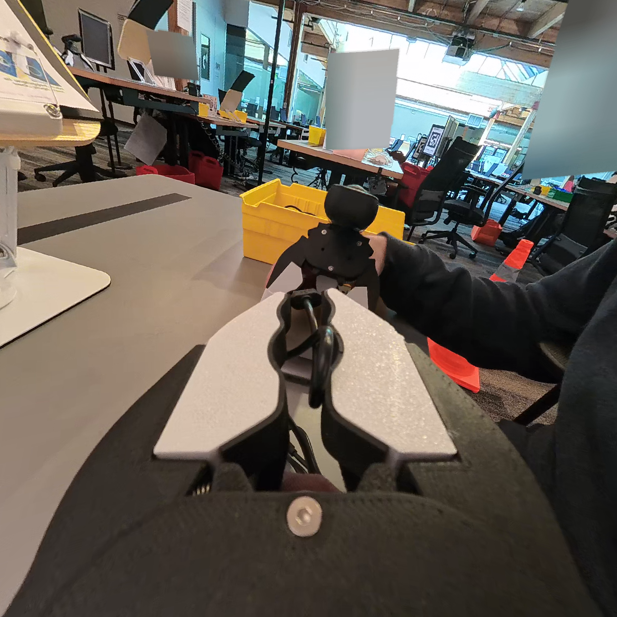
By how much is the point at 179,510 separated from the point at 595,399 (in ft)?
1.021

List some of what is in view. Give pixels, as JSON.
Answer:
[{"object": "black cable", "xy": [321, 359]}]

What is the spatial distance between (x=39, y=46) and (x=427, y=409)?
47.6cm

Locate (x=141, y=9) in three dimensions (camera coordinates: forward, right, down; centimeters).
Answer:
(195.1, -110.3, -196.2)

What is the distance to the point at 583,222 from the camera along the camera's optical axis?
1978 mm

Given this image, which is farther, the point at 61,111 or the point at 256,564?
the point at 61,111

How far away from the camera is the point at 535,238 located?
11.859ft

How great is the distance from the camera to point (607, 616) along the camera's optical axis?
0.529 feet

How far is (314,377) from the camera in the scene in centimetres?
9.3

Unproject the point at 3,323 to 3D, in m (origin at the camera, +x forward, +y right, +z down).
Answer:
(0.269, -0.289, 0.015)

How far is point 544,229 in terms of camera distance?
11.667 ft

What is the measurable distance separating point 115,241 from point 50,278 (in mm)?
134

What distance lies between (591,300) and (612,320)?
0.096m

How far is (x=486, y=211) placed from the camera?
10.378ft

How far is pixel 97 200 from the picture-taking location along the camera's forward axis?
577 mm

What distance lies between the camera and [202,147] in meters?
3.324

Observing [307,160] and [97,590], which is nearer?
[97,590]

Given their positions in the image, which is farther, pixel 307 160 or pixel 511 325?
pixel 307 160
